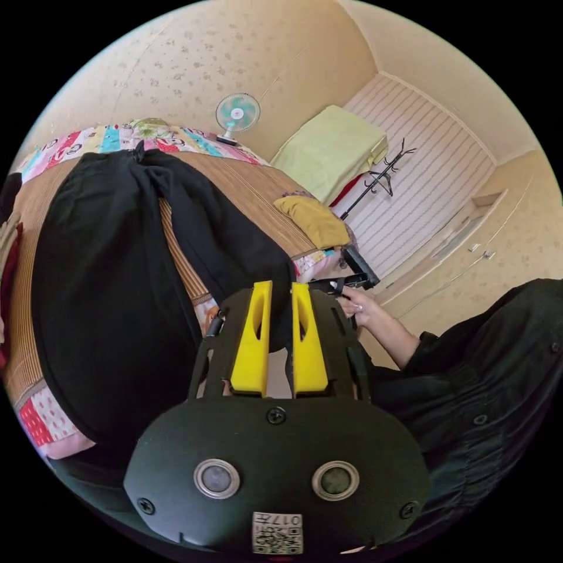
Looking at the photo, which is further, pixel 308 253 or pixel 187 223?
pixel 308 253

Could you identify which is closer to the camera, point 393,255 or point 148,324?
point 148,324

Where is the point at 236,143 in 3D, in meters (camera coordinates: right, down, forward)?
(-0.399, -1.240, 1.072)

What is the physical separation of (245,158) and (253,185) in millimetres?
517

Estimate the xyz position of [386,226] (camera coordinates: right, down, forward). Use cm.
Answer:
(143.2, -84.5, 192.9)

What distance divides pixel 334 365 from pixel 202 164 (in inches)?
34.30

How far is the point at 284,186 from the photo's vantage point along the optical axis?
90.8 centimetres

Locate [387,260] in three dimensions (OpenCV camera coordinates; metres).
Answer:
(1.516, -0.388, 2.108)

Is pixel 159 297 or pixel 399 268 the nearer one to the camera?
pixel 159 297

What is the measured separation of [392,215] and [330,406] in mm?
2520

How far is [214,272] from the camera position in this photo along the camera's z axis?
0.898 feet

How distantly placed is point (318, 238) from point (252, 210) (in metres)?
0.265

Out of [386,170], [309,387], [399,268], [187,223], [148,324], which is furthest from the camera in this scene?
[399,268]

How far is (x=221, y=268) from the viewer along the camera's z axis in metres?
0.276

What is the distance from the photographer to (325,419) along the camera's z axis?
45 millimetres

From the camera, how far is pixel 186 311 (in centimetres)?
21.9

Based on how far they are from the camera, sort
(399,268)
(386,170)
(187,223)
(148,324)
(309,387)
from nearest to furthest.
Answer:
(309,387) < (148,324) < (187,223) < (386,170) < (399,268)

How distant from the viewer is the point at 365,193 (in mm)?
1738

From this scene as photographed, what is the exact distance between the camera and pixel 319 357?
72 millimetres

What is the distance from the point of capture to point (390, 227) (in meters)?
1.909

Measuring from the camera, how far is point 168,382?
16.3cm

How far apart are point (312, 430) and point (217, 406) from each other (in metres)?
0.034

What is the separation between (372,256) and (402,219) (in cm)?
70.4
